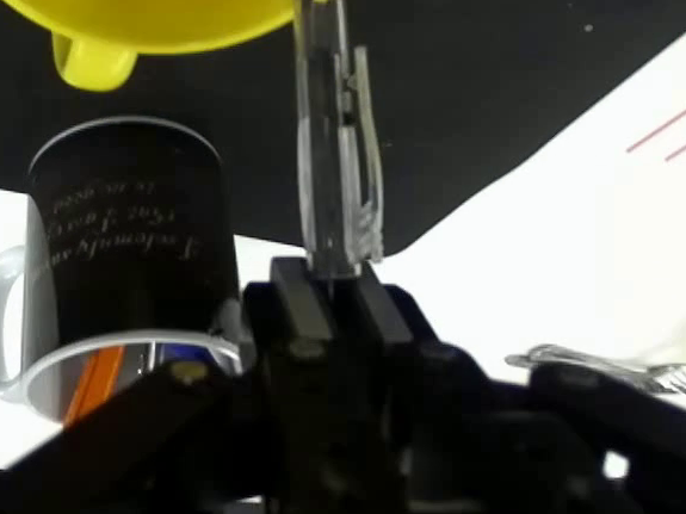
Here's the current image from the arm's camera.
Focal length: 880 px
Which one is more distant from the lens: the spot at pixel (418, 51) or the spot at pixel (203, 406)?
spot at pixel (418, 51)
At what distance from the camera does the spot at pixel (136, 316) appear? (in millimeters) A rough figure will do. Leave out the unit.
283
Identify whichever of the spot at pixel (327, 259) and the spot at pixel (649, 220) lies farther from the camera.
spot at pixel (649, 220)
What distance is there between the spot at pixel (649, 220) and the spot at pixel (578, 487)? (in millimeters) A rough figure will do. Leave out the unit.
416
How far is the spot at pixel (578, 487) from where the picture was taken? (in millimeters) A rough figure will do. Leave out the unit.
100
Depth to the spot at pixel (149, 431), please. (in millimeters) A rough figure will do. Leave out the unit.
105
